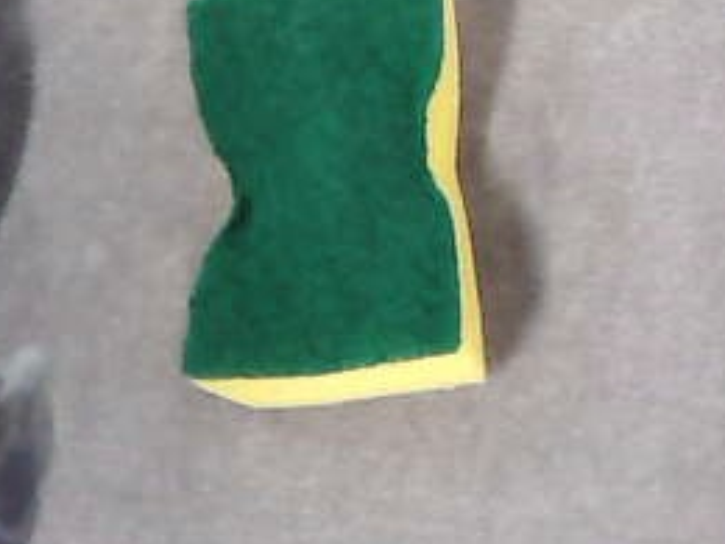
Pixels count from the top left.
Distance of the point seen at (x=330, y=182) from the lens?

The scene depth at the point seen at (x=330, y=182) is 28.7 cm.

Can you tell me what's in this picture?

A green and yellow scrubbing sponge with pinched-in sides lies on a greyish surface, with dark blurry shapes at the left edge.

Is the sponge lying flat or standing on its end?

It is lying flat with its scouring side facing up.

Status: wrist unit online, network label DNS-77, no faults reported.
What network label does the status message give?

DNS-77

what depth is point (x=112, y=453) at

The scene depth at point (x=112, y=453) is 33.0 cm.

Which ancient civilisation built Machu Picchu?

The Inca

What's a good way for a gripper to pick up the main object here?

Gently pinch it at the narrow waist.

